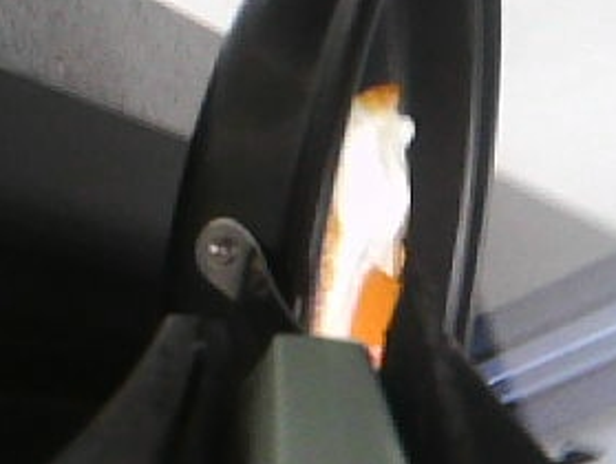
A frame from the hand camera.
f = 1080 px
Question: Using depth, how far is the spot at <195, 416> from the spot at <411, 120>?
Answer: 18.9 cm

Question: Find the distance between the spot at <29, 124> and the camera.
Answer: 48.8 cm

Question: How far is the spot at <453, 332> beyond the spot at <356, 135> as seen from the camera?
Answer: 7.4 cm

Question: How far back from the lens is the spot at <603, 5>?
Answer: 70.6 cm

